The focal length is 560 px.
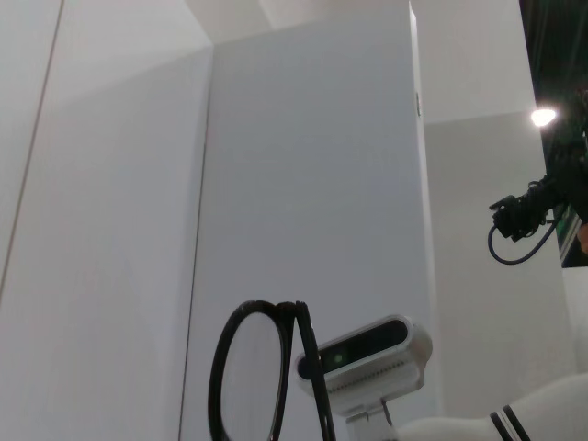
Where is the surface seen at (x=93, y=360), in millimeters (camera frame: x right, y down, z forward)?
(-236, 167, 684)

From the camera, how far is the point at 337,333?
2.716 feet

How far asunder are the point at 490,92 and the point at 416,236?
1531 mm

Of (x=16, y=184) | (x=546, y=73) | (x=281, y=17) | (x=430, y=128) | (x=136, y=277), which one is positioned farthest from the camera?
(x=546, y=73)

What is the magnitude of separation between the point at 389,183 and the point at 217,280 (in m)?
0.322

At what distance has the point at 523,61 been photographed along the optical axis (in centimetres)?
217.8

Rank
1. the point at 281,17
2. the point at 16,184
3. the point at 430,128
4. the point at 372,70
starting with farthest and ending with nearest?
1. the point at 430,128
2. the point at 281,17
3. the point at 372,70
4. the point at 16,184

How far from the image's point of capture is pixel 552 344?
1.669 meters

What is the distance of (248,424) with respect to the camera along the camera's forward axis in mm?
798

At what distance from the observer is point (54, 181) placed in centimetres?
65.0

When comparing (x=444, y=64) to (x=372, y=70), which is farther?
(x=444, y=64)

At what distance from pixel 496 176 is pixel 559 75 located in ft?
14.205

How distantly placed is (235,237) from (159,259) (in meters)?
0.148

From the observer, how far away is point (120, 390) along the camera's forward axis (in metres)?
0.730

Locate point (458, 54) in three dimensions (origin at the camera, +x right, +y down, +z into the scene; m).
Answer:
(0.688, -0.679, 2.273)

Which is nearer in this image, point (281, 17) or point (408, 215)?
point (408, 215)

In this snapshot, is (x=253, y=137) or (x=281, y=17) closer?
(x=253, y=137)

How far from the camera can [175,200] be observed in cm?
91.0

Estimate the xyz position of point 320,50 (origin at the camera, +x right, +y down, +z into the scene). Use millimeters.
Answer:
(59, -319, 1036)

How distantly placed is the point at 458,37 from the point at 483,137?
0.494m

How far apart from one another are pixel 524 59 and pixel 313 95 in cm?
151.7

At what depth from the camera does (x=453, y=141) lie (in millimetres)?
2126

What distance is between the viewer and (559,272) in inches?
69.04
